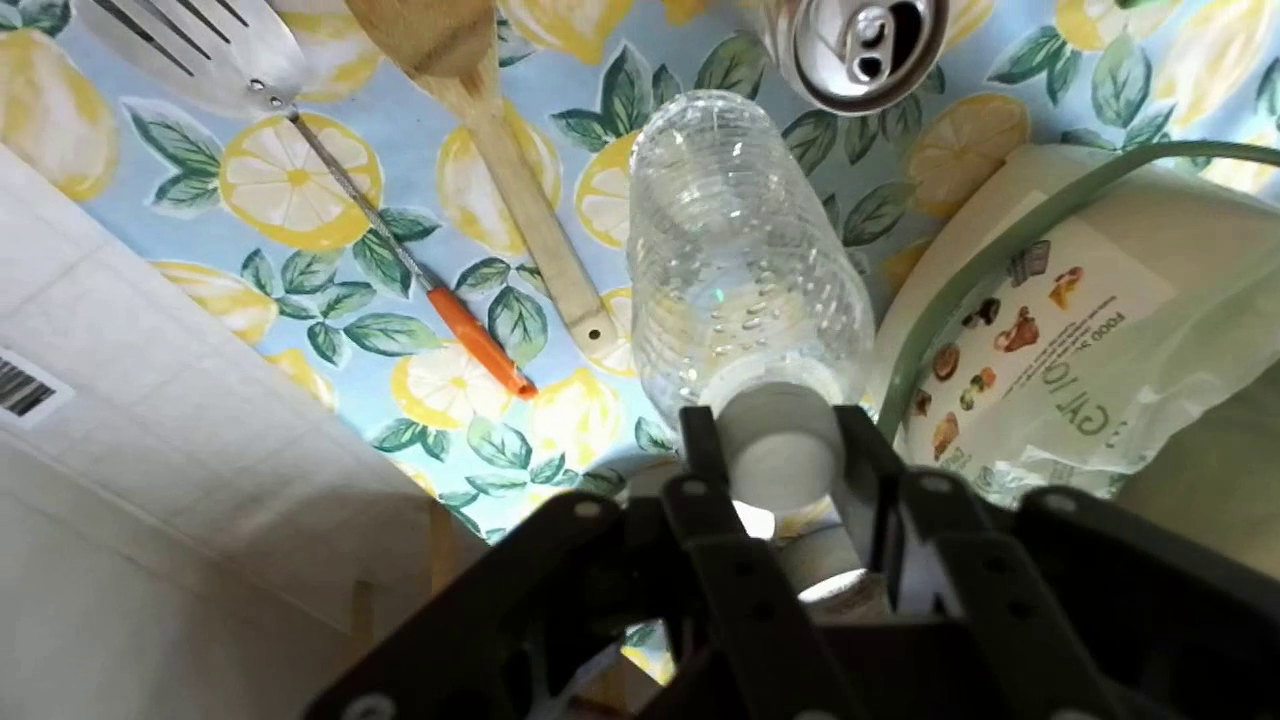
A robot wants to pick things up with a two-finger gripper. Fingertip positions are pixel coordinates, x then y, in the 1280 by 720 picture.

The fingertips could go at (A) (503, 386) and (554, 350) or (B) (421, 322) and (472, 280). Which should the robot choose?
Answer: B

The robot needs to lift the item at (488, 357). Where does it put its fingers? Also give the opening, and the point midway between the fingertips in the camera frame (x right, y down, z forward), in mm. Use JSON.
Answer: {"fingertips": [[420, 312], [469, 283]], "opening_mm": 35, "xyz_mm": [-120, -41, 440]}

